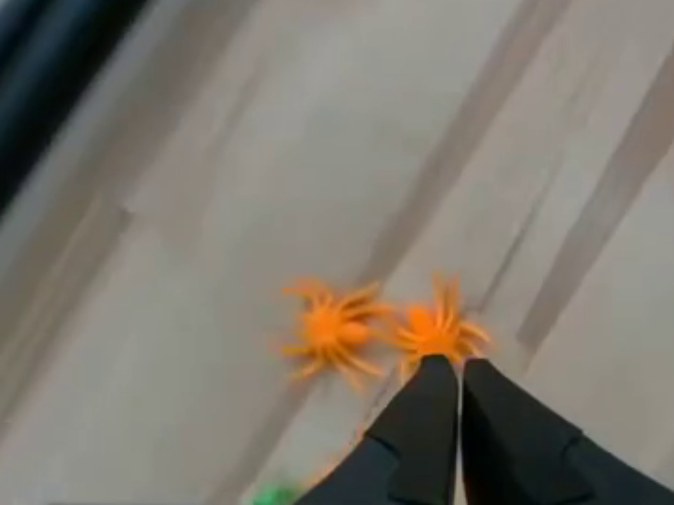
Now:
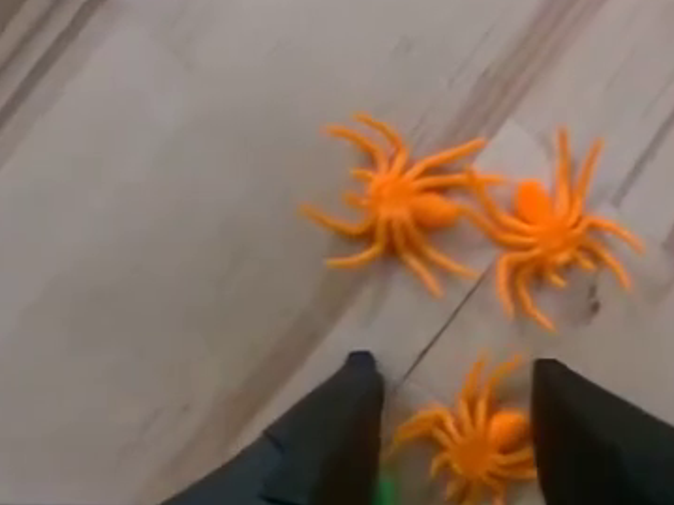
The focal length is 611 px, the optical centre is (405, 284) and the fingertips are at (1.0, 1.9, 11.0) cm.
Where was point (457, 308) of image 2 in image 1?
[376, 397]
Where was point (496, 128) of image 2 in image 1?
[391, 271]
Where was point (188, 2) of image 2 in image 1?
[182, 214]
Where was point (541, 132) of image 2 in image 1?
[425, 268]
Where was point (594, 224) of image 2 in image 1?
[463, 331]
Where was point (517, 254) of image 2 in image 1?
[413, 356]
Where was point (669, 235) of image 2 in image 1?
[521, 327]
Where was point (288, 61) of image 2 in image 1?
[250, 248]
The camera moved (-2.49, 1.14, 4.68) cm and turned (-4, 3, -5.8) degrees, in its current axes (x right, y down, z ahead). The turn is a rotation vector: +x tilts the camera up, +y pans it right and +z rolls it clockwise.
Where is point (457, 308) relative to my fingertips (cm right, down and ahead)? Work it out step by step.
Same point in image 1: (376, 397)
Lens distortion: small
With the camera's turn undone = (376, 397) rotated by (4, -3, 5.8) degrees = (335, 349)
Shift in x = 335 - 457 = -122 px
Pixels from centre = 335 - 405 = -70 px
Depth = (focal length * move right - pixels from centre * move ahead) / shift = (611 * (-2.49) - (-70) * 4.68) / (-122) = (-1521.39 - (-327.6)) / (-122) = -1193.79 / (-122) = 9.8 cm
Right of the camera = (x - centre x) * depth / focal length = (457 - 405) * 9.8 / 611 = 0.8 cm
Down from the camera = (y - centre y) * depth / focal length = (308 - 284) * 9.8 / 611 = 0.4 cm
From the fingertips = (right, down, depth) - fingertips = (0.8, 0.4, 9.8) - (1.0, 1.9, 11.0) = (-0.2, -1.5, -1.2) cm
Between the fingers? no
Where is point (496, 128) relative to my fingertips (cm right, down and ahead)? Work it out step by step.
Same point in image 1: (391, 271)
Lens distortion: small
With the camera's turn undone = (391, 271) rotated by (4, -3, 5.8) degrees = (362, 225)
Shift in x = 362 - 496 = -134 px
Pixels from centre = 362 - 405 = -43 px
Depth = (focal length * move right - pixels from centre * move ahead) / shift = (611 * (-2.49) - (-43) * 4.68) / (-134) = (-1521.39 - (-201.24)) / (-134) = -1320.15 / (-134) = 9.9 cm
Right of the camera = (x - centre x) * depth / focal length = (496 - 405) * 9.9 / 611 = 1.5 cm
Down from the camera = (y - centre y) * depth / focal length = (128 - 284) * 9.9 / 611 = -2.5 cm
From the fingertips = (right, down, depth) - fingertips = (1.5, -2.5, 9.9) - (1.0, 1.9, 11.0) = (0.5, -4.4, -1.1) cm
Between the fingers? no
